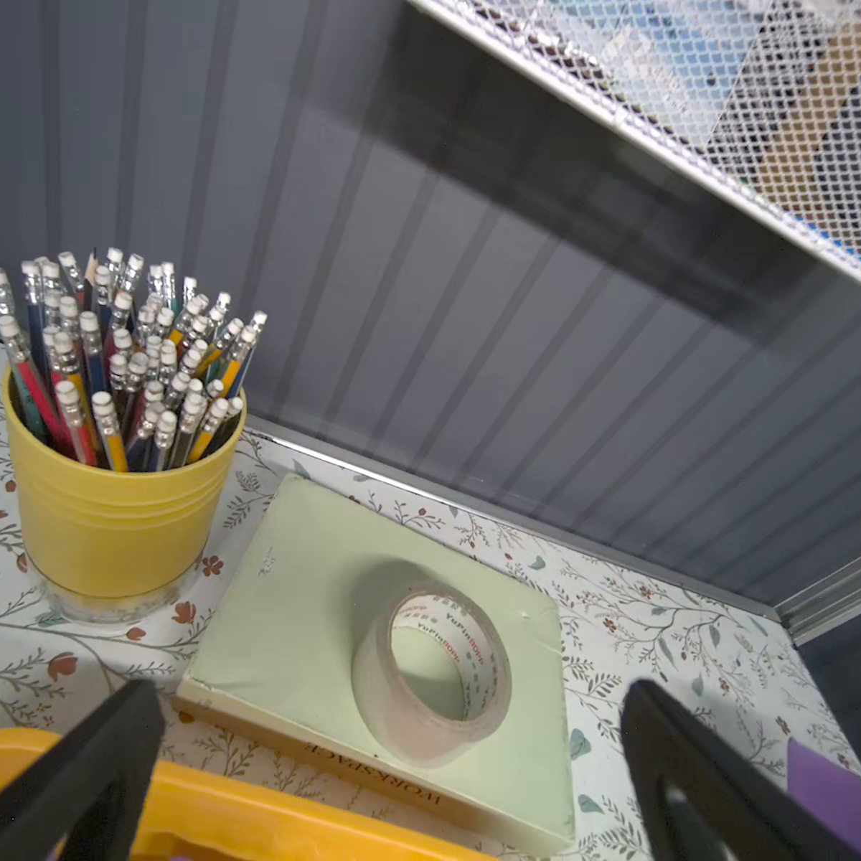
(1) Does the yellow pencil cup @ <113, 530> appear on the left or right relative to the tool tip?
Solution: left
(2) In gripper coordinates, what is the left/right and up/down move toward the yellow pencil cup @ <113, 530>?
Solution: left 14.0 cm, down 6.6 cm
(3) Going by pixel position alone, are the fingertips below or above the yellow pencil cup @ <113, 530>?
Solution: below
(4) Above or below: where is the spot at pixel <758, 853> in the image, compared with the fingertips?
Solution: below
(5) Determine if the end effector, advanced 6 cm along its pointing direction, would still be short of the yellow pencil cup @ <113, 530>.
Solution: yes
